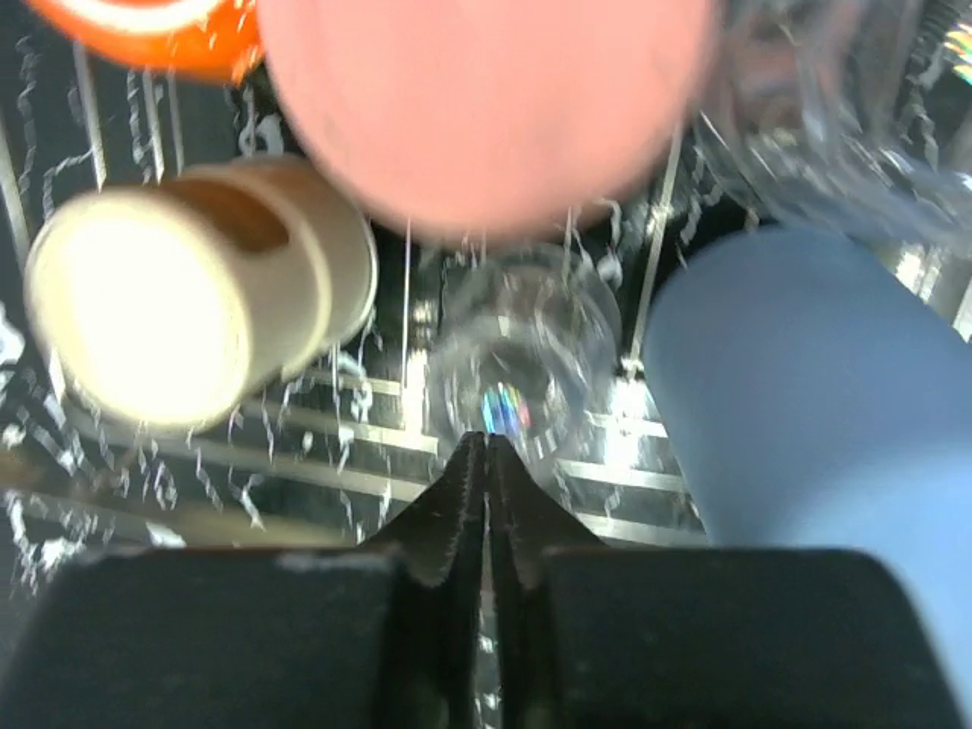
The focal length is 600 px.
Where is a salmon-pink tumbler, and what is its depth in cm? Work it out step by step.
Pixel: (488, 117)
Endpoints: (289, 119), (679, 119)
Span in pixels = 679 − 289 = 390 px
Actual span ≈ 5.4 cm
Distance from the camera = focal length × actual span ÷ span in pixels = 600 × 5.4 ÷ 390 = 8.3 cm
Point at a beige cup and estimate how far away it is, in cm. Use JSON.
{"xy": [179, 292], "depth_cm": 14.8}
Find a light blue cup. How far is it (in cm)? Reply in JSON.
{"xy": [811, 388], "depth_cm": 11.2}
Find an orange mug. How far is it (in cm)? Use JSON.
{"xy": [204, 38], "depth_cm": 12.5}
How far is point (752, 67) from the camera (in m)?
0.139
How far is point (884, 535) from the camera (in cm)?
9.0
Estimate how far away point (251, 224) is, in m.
0.162
